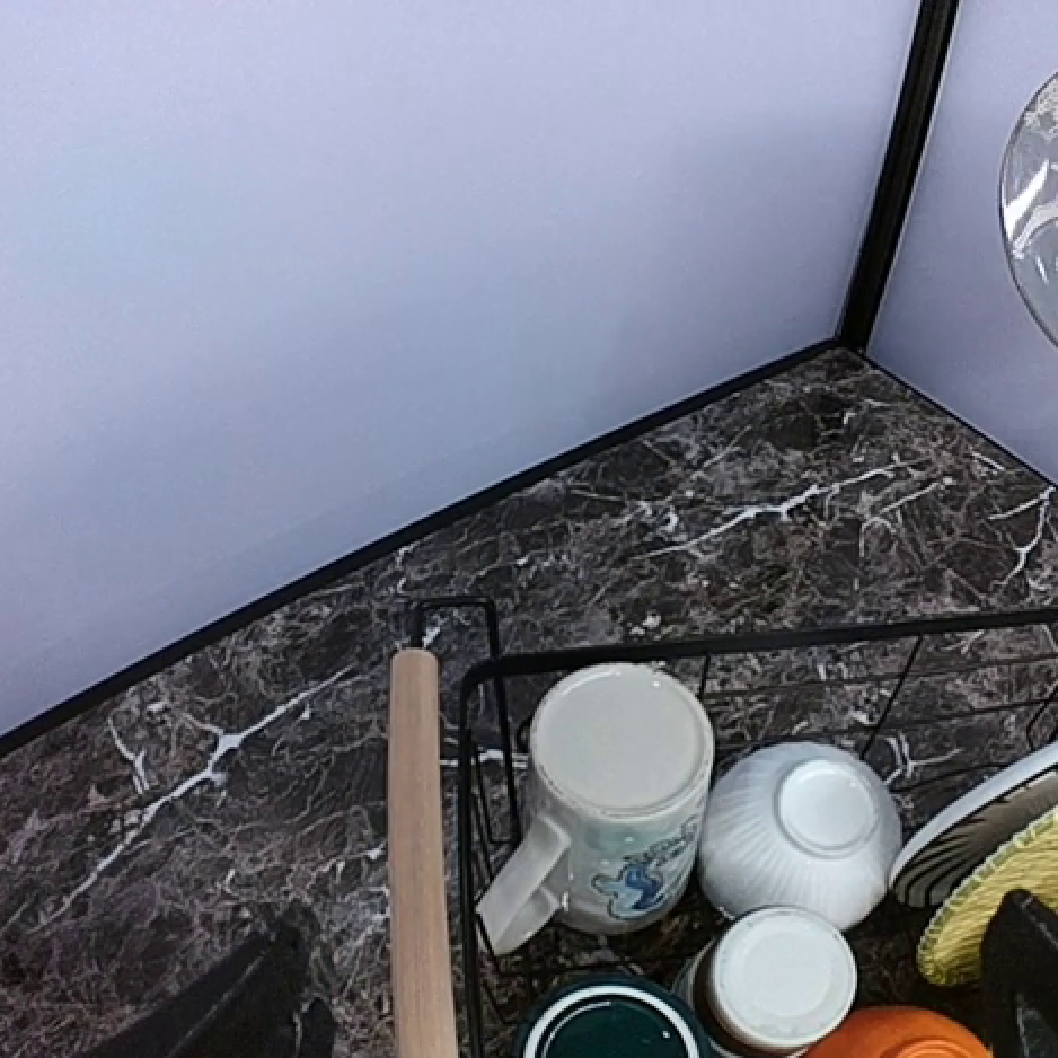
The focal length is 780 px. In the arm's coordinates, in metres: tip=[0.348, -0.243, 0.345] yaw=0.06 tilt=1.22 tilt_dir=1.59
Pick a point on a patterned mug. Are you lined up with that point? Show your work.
Patterned mug: pixel (623, 745)
Going straight down, the gripper lands: below the picture
Gap right in the picture ≈ 0.007 m
Gap up in the picture ≈ 0.132 m
Picture right, in the arm's axes = (cos(yaw), sin(yaw)) = (cos(0.06), sin(0.06)) = (0.998, 0.060)
Picture up, in the arm's axes = (-sin(yaw), cos(yaw)) = (-0.060, 0.998)
Move = gap right × picture right + gap up × picture up = 0.007 × (0.998, 0.060) + 0.132 × (-0.060, 0.998) = (-0.001, 0.132) m
New position = tip + move = (0.348, -0.243) + (-0.001, 0.132) = (0.347, -0.111) m
Distance to move = √((-0.001)² + 0.132²) = 0.132 m
Lined up (within 0.02 m)? 0.132 ≥ 0.02, so no
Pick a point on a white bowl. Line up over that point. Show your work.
White bowl: pixel (804, 824)
Going straight down, the gripper lands: below the picture
Gap right in the picture ≈ 0.102 m
Gap up in the picture ≈ 0.135 m
Picture right, in the arm's axes = (cos(yaw), sin(yaw)) = (cos(0.06), sin(0.06)) = (0.998, 0.060)
Picture up, in the arm's axes = (-sin(yaw), cos(yaw)) = (-0.060, 0.998)
Move = gap right × picture right + gap up × picture up = 0.102 × (0.998, 0.060) + 0.135 × (-0.060, 0.998) = (0.094, 0.141) m
New position = tip + move = (0.348, -0.243) + (0.094, 0.141) = (0.442, -0.102) m
Distance to move = √(0.094² + 0.141²) = 0.169 m
Lined up before moving (within 0.02 m)? 0.169 ≥ 0.02, so no
